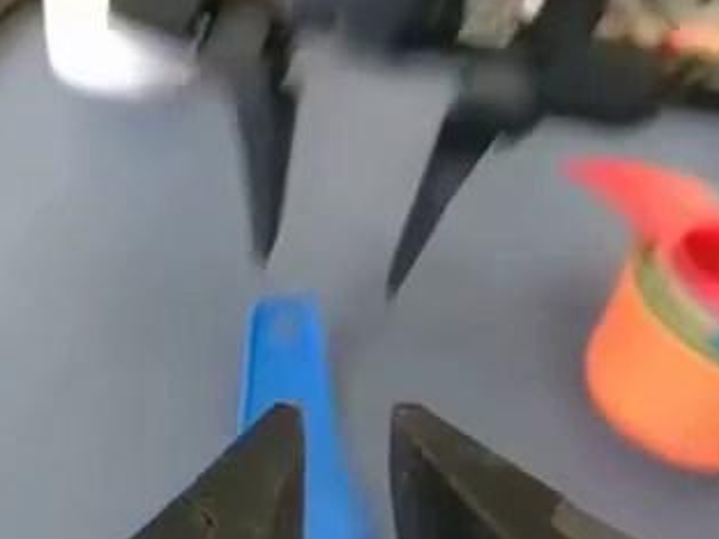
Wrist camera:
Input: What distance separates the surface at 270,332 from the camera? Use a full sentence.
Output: The camera is separated from the surface at 270,332 by 10.8 in.
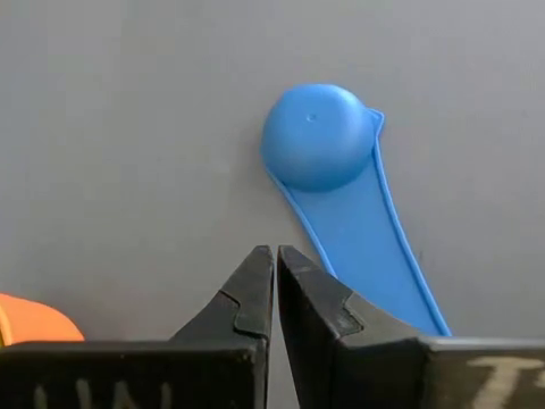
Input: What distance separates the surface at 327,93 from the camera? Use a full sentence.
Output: The camera is separated from the surface at 327,93 by 6.7 in.
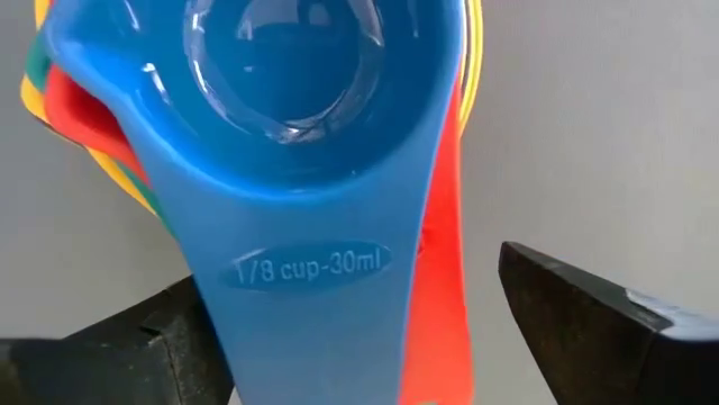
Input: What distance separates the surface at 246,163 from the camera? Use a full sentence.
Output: The camera is separated from the surface at 246,163 by 2.7 in.
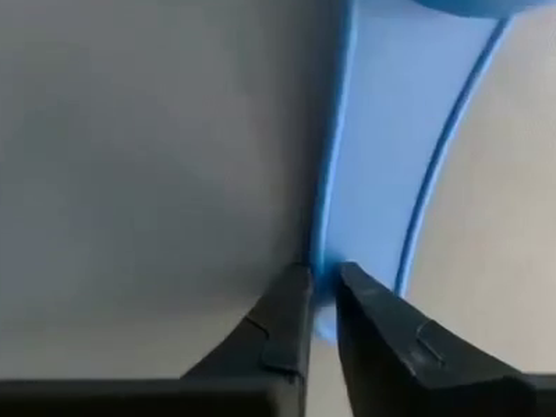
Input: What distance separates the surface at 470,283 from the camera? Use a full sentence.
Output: The camera is separated from the surface at 470,283 by 5.2 in.
